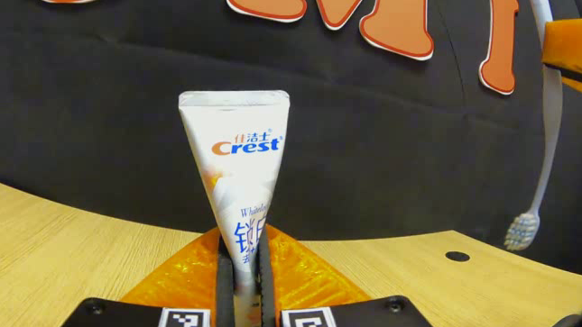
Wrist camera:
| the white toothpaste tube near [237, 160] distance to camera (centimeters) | 9.3 |
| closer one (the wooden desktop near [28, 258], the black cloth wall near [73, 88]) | wooden desktop |
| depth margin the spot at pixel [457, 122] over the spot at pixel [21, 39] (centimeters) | 26.4 |
